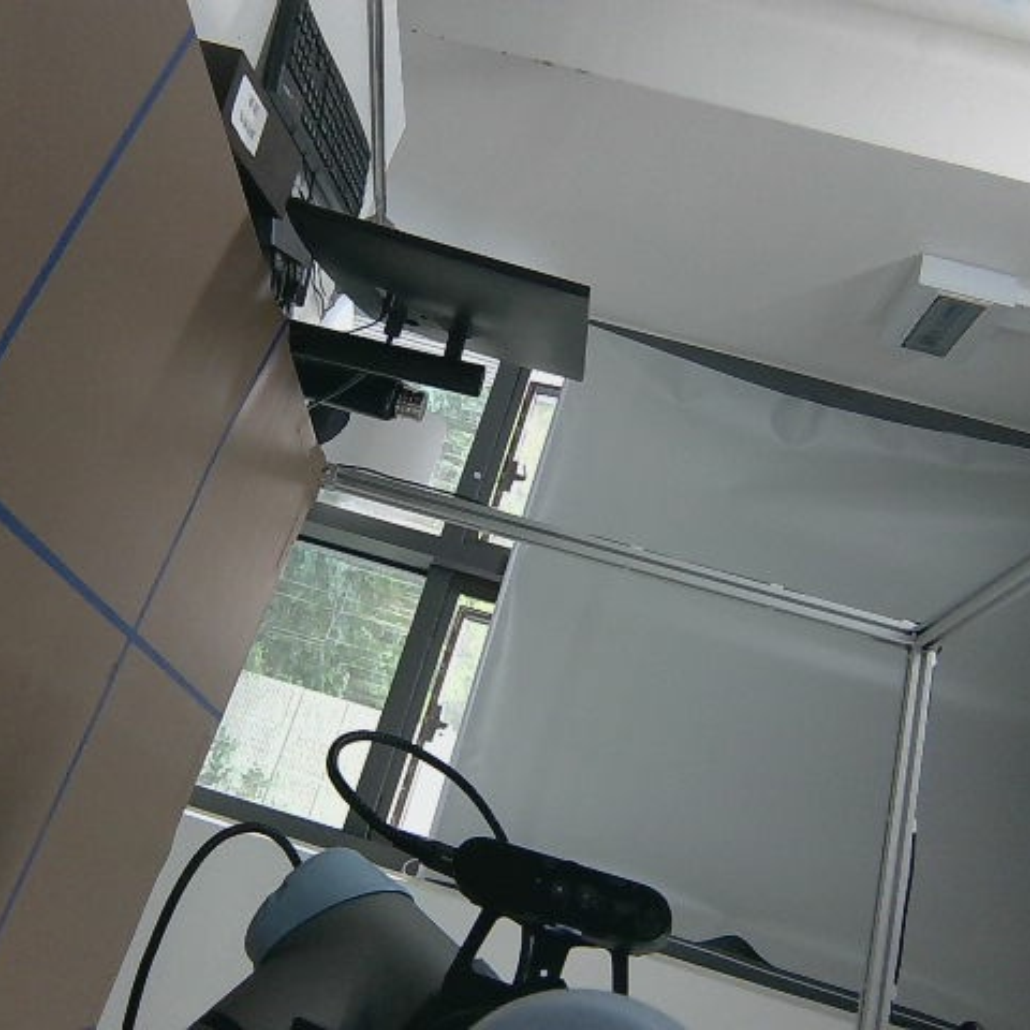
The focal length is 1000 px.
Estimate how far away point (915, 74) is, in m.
2.214
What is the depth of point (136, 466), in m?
0.896
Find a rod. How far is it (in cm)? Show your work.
Position in the image: (355, 481)
Edge pixels: (325, 473), (914, 637)
Apparent size = √((914 - 325)² + (637 - 473)²) = 611 px
Real size ≈ 88.0 cm
Distance from the camera = focal length × real size / apparent size = 1000 × 88.0 / 611 = 144.0 cm
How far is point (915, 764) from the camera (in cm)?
131.8
